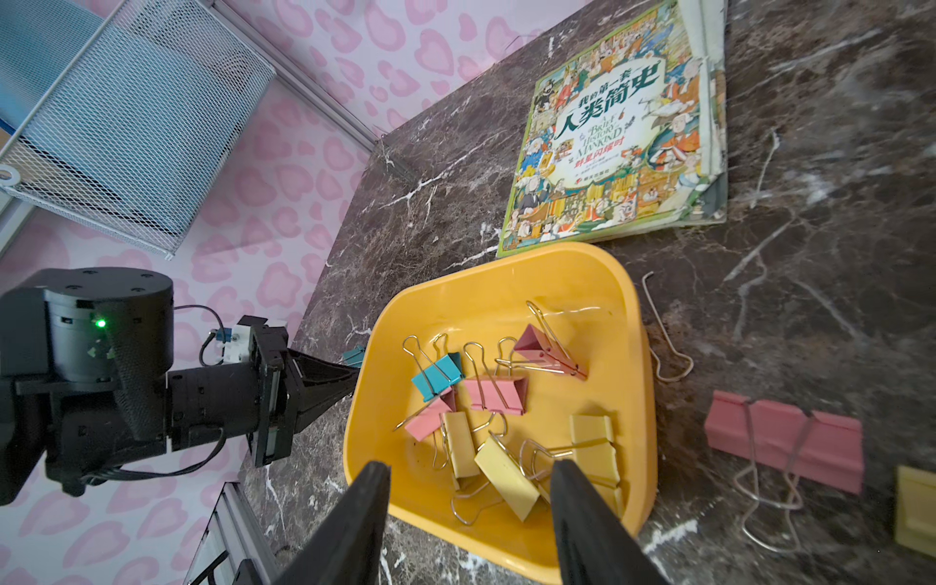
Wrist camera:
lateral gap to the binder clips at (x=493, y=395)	2.2 centimetres to the right
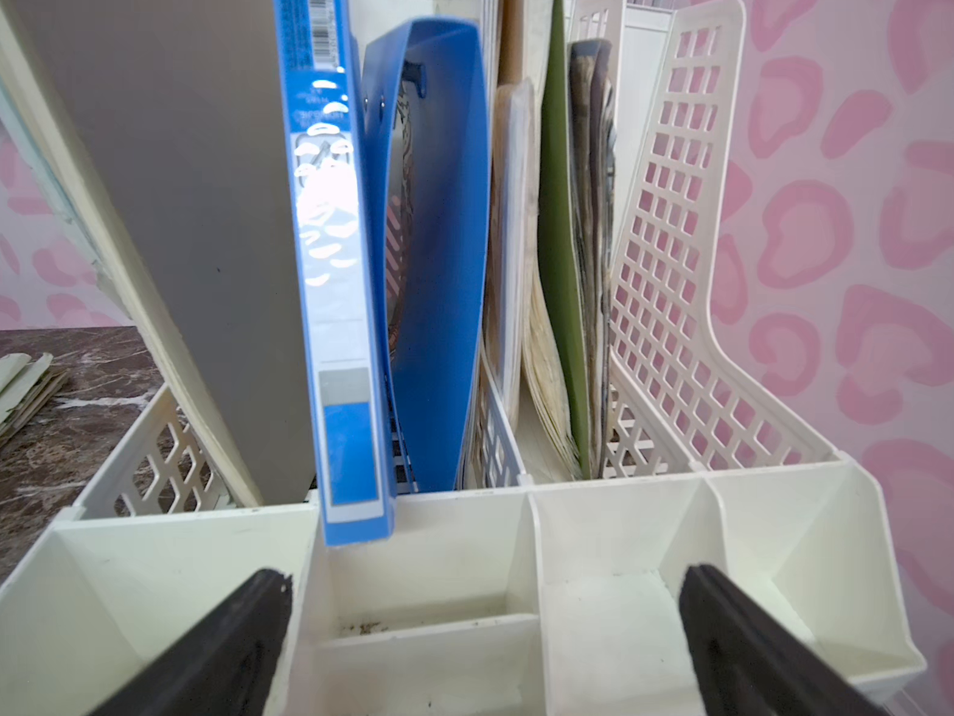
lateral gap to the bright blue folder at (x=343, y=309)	3.9 centimetres to the left
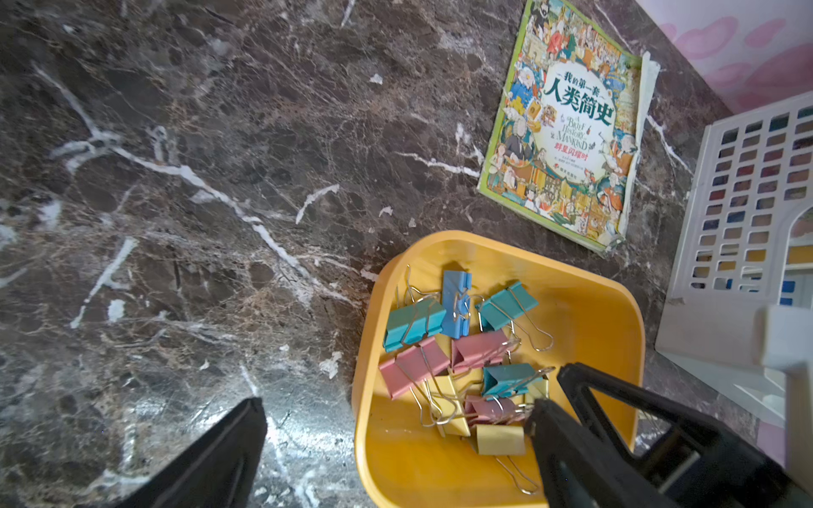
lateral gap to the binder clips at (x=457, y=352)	5.1 centimetres to the right
